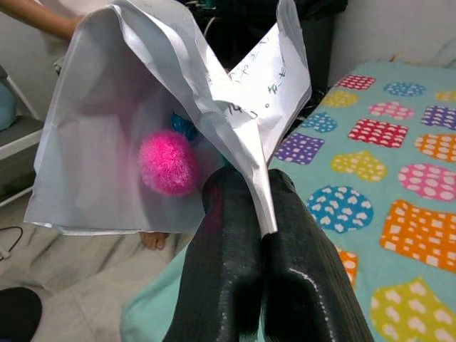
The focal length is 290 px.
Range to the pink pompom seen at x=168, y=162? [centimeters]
9.9 centimeters
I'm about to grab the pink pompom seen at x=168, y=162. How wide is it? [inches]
0.8 inches
